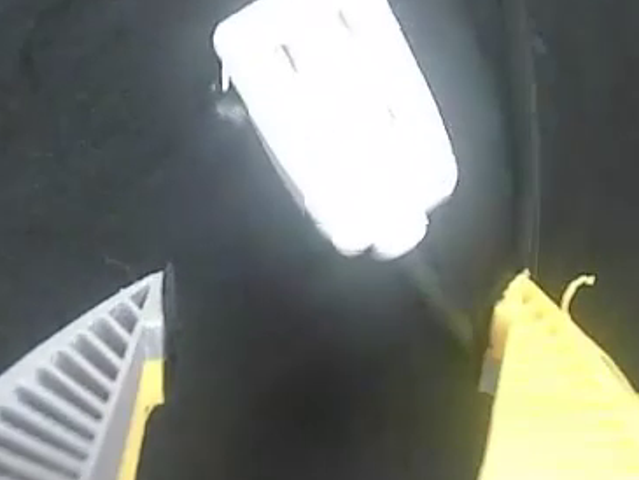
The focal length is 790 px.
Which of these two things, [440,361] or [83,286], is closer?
[83,286]

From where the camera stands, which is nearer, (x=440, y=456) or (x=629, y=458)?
(x=629, y=458)

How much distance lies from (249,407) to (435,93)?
75mm

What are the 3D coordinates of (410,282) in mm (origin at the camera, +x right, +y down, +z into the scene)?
(19, 9, 170)

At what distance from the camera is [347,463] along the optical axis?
178 mm

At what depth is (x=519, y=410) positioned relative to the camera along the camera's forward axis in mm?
101

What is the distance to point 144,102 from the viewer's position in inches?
5.86

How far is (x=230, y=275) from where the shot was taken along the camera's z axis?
0.530 ft

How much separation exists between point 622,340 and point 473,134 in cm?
6.0

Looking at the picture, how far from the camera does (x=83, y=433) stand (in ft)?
0.31

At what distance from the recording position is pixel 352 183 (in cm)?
15.2

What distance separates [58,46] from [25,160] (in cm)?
2.2

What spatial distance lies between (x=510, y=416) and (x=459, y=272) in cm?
7.3

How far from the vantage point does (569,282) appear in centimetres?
17.9

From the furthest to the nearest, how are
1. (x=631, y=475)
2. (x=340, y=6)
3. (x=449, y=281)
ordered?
(x=449, y=281) → (x=340, y=6) → (x=631, y=475)

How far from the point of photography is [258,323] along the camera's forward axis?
16.5cm

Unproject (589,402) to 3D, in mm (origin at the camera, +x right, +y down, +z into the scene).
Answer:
(33, 20, 103)

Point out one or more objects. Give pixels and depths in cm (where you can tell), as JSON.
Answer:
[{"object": "white socket", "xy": [338, 111], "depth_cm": 14.7}, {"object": "black cord", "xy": [515, 90]}]
